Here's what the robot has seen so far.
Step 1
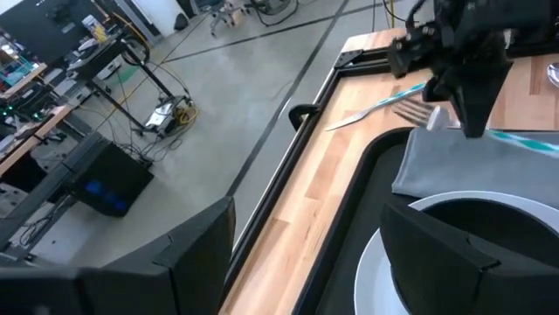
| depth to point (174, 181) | 240.8 centimetres |
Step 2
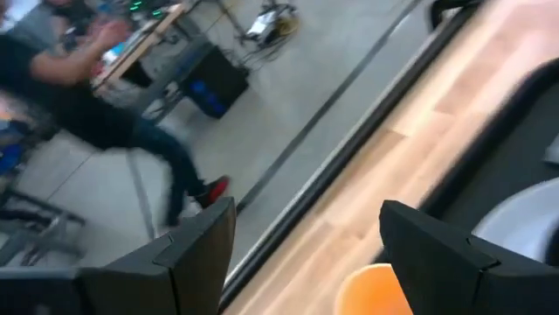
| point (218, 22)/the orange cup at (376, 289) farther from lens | Point (218, 22) |
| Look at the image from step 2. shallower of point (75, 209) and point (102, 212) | Point (102, 212) |
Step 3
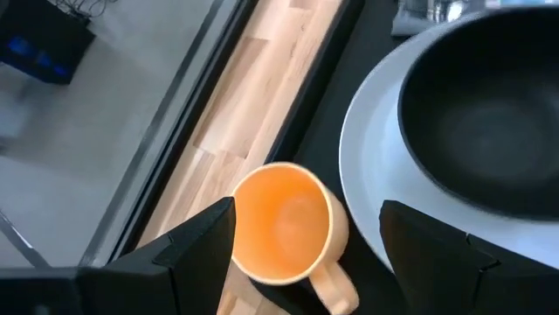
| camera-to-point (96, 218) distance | 160.6 centimetres |
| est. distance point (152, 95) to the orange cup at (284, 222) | 172.4 centimetres |
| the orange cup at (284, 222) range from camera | 27.9 centimetres |
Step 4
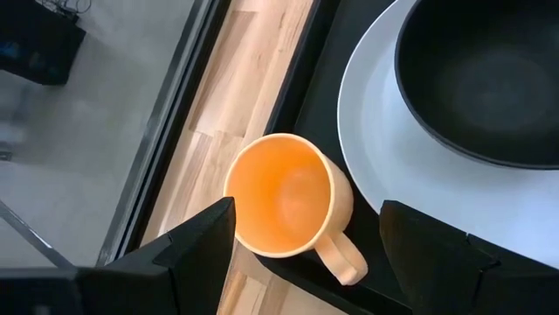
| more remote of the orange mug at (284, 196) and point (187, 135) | Point (187, 135) |
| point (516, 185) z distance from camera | 20.9 centimetres |
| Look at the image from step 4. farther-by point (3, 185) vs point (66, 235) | 42.1 centimetres |
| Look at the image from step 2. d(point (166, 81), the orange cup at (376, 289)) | 268.5 centimetres |
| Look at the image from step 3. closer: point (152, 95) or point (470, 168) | Point (470, 168) |
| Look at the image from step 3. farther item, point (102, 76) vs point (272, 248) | Point (102, 76) |
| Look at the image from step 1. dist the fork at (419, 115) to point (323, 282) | 33.8 centimetres |
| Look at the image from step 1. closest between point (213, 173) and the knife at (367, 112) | The knife at (367, 112) |
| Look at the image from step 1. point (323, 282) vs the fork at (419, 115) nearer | Point (323, 282) |
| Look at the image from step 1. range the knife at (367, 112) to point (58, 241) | 324.1 centimetres |
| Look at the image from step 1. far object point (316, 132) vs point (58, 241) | Point (58, 241) |
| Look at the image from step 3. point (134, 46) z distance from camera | 197.4 centimetres |
